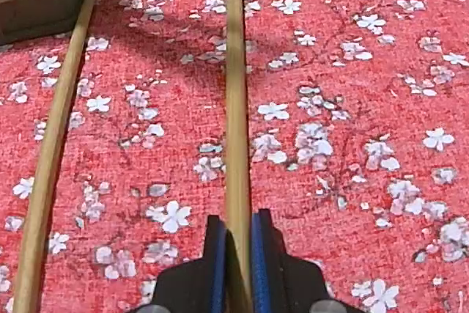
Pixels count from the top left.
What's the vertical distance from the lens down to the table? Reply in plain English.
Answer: It's 121 millimeters up.
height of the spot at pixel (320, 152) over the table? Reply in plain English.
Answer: Its height is 0 millimeters.
